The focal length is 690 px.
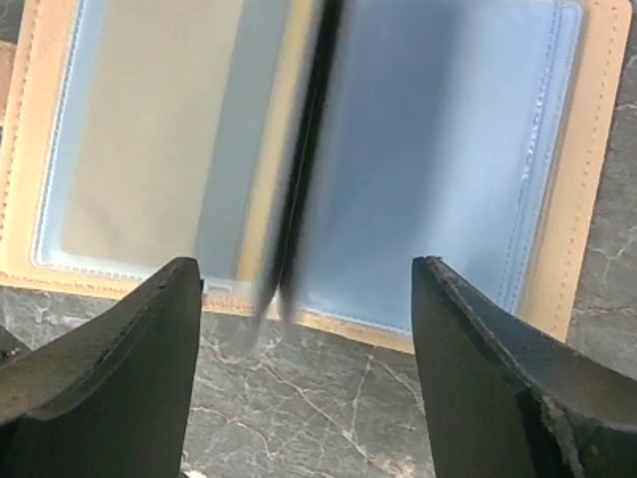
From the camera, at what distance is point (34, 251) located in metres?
0.178

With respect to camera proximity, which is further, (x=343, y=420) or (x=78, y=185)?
(x=343, y=420)

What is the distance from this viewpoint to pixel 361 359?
0.199m

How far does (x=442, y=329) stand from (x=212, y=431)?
0.377 ft

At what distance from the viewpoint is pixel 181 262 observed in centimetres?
13.9

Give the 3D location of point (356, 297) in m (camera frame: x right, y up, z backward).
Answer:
(0.010, -0.016, -0.190)

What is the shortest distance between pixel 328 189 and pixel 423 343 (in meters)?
0.066

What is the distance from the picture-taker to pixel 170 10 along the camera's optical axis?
174 millimetres

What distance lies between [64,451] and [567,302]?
0.149 m

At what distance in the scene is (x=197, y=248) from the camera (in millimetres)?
189

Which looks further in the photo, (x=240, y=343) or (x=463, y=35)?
(x=240, y=343)

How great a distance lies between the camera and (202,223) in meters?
0.188

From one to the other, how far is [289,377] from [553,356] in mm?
122

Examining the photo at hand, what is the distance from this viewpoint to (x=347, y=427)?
0.661 feet

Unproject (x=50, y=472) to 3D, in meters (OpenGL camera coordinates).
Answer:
(-0.026, -0.022, -0.066)

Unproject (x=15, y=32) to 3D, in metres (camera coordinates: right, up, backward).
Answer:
(-0.097, 0.066, -0.214)

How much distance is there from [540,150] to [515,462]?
0.119 meters

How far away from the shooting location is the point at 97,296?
0.196 metres

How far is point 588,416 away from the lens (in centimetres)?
6.5

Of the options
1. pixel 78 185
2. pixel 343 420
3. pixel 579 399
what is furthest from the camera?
pixel 343 420

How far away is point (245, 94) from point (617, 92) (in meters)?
0.099

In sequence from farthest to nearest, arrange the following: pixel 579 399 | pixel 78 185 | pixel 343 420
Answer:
1. pixel 343 420
2. pixel 78 185
3. pixel 579 399

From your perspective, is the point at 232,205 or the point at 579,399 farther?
the point at 232,205
